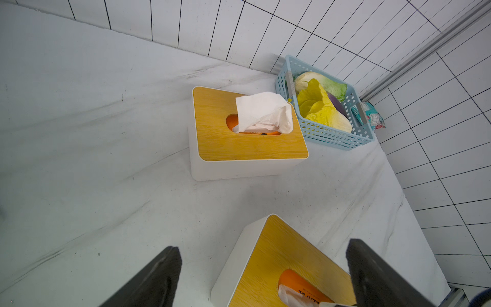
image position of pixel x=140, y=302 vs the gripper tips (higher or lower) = Lower.
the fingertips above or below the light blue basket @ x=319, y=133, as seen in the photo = Below.
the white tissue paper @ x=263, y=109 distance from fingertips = 0.198 meters.
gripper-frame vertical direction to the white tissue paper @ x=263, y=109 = Up.
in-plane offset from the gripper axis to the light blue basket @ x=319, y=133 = Right by 0.173 meters, down by 0.072 meters.
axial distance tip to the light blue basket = 0.366 meters.
